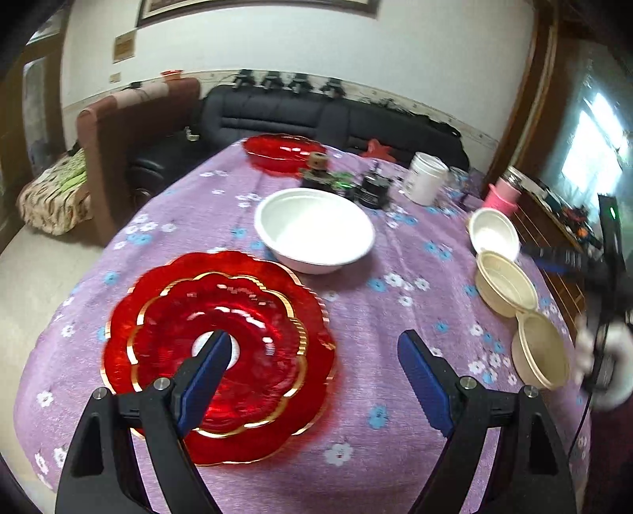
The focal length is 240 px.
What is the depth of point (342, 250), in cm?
32.8
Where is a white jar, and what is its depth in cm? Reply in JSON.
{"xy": [425, 178], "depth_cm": 47.5}
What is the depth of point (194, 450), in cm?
11.4
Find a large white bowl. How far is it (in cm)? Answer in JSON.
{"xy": [315, 229], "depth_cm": 35.5}
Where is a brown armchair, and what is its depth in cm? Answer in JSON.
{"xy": [131, 131], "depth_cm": 84.6}
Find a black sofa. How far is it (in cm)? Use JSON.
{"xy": [317, 115], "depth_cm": 124.1}
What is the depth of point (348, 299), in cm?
28.8
